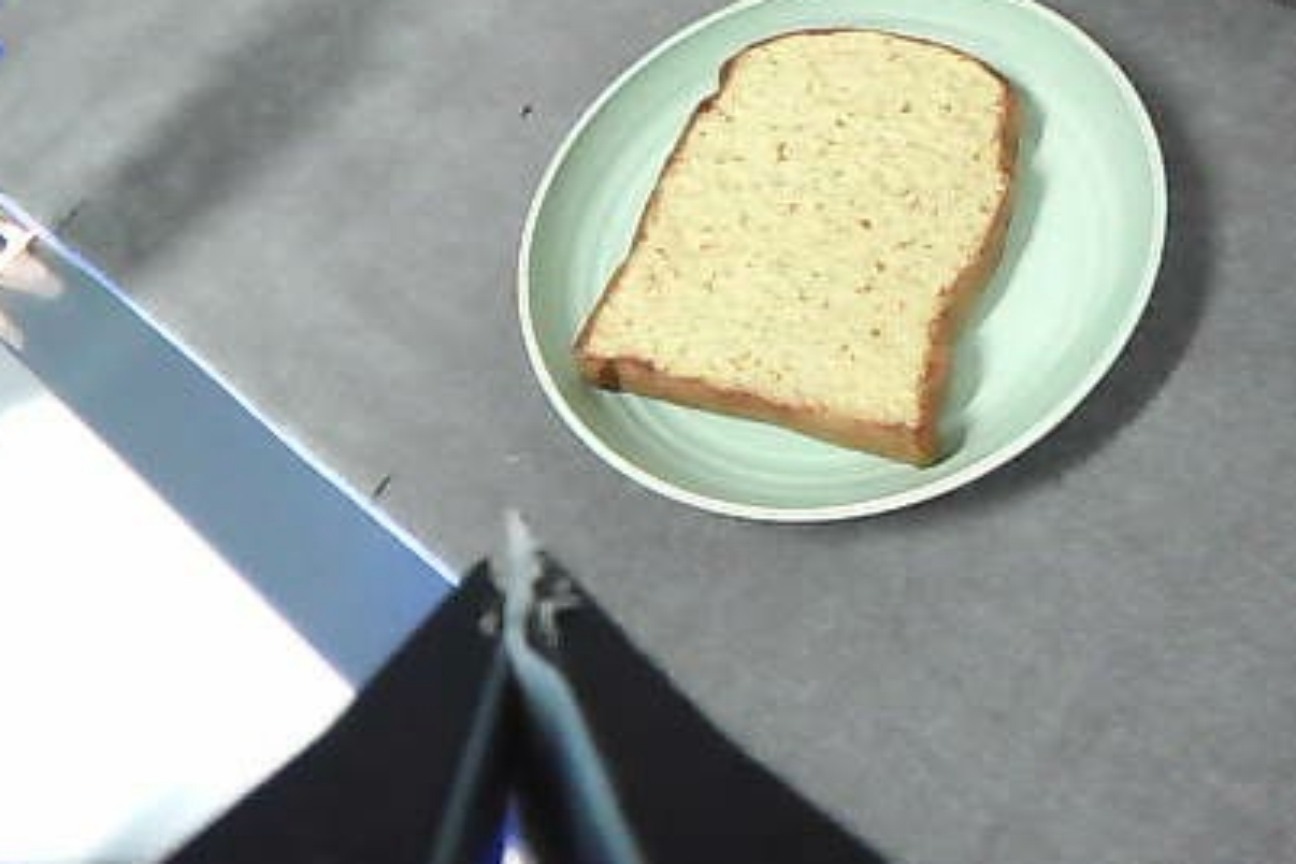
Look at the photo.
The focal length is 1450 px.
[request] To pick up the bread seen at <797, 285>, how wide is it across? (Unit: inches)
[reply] Close to 4.3 in.
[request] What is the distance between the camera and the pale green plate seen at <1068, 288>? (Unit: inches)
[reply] It's roughly 16.7 in from the lens.
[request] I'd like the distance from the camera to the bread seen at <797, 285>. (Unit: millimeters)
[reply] 441 mm, roughly.
